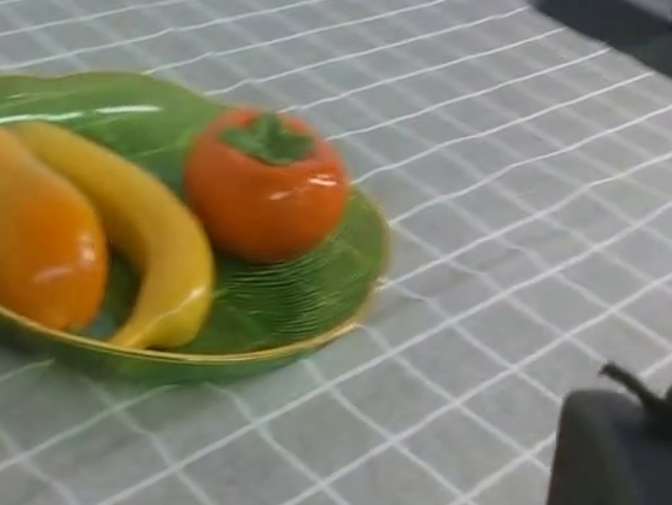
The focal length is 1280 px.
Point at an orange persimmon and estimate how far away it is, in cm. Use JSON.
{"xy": [265, 180], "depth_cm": 63.1}
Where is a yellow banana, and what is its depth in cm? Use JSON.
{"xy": [152, 226], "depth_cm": 60.4}
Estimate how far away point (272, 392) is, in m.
0.592
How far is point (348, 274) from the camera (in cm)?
61.8
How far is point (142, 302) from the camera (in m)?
0.574
